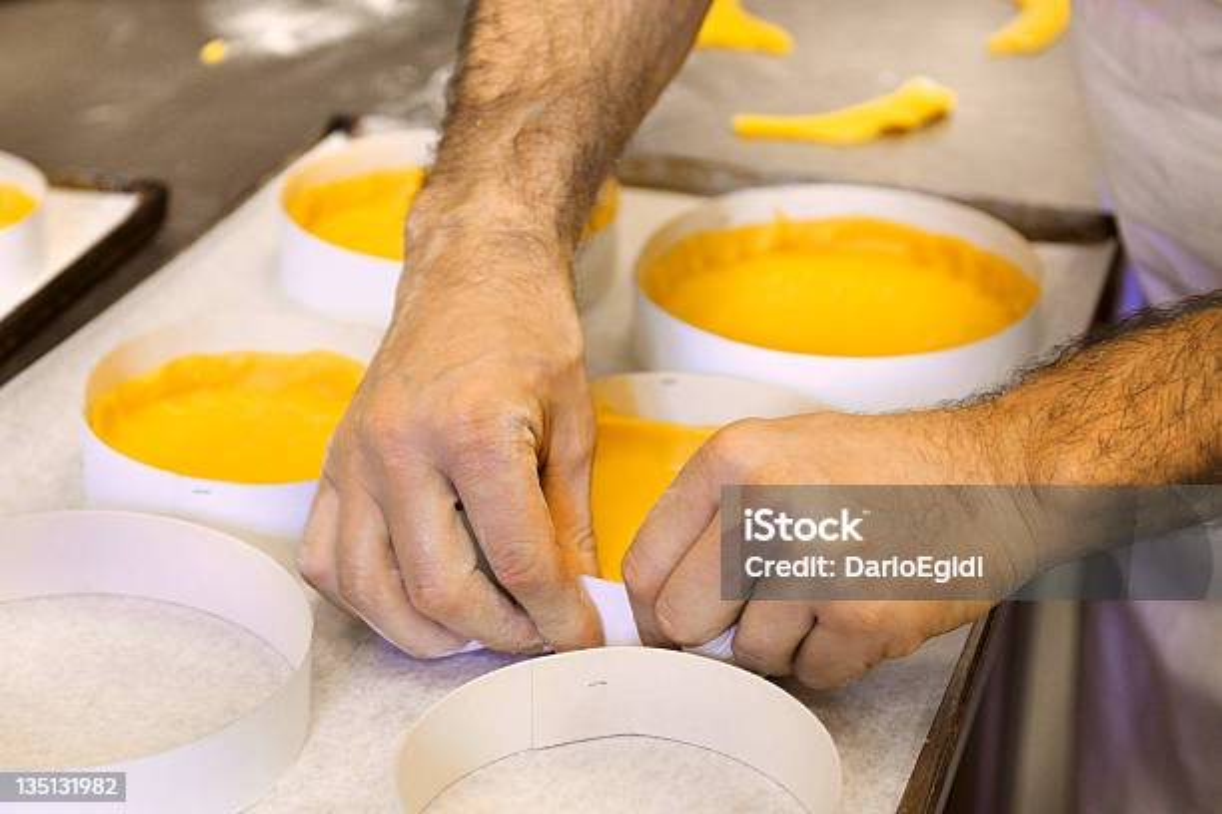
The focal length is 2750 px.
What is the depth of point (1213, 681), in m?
1.139
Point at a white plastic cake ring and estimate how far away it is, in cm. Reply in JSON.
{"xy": [370, 272], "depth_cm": 120.7}
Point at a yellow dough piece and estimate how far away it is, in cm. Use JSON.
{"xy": [837, 286], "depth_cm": 123.5}
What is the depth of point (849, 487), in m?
0.944
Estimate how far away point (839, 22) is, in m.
1.614
